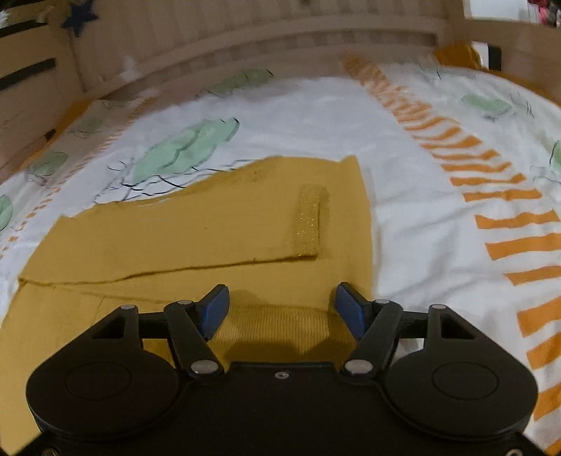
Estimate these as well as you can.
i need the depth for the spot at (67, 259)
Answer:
227 mm
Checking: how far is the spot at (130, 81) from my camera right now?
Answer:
951 mm
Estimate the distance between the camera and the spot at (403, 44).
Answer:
809 mm
